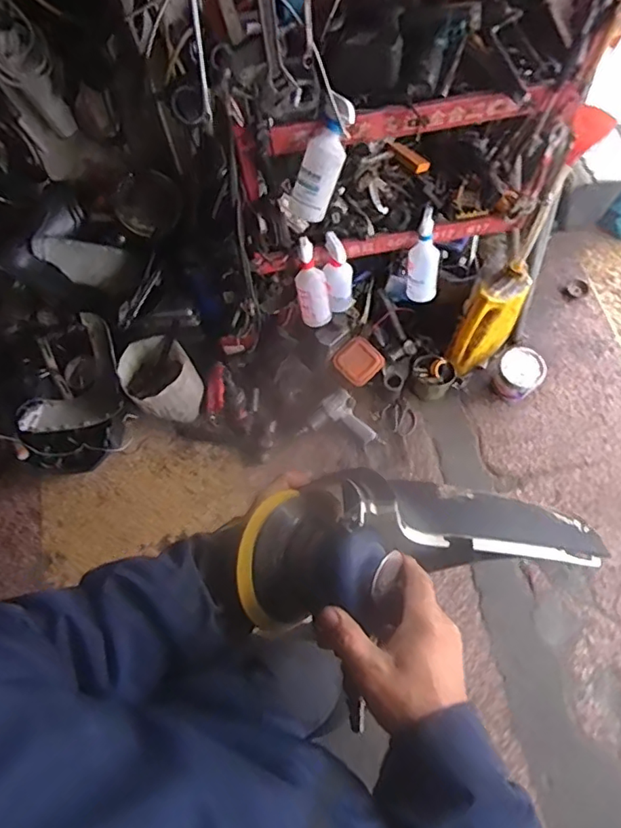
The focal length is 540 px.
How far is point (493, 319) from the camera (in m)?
1.436
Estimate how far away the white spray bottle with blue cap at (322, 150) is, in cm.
100.0
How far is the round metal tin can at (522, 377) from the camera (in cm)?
153.3
